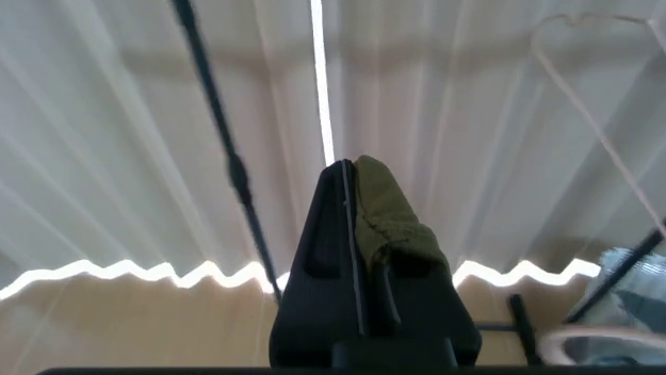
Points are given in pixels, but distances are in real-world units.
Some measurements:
As the crow flies, the point at [551, 294] to the point at [528, 195] is 46.2 cm.
The vector from the point at [441, 20] to the point at [82, 129] has a length of 83.4 cm.
The point at [74, 96] lies at a distance from the point at [47, 302] of about 103.1 cm.
Between the point at [132, 72] and the point at [82, 129], the one closer to the camera is the point at [132, 72].
From where the picture was taken, the point at [74, 96] is about 75.9 cm away.
The camera depth at the point at [47, 302] is 134.5 cm.
Looking through the camera, the point at [441, 20] is about 63.5 cm away.
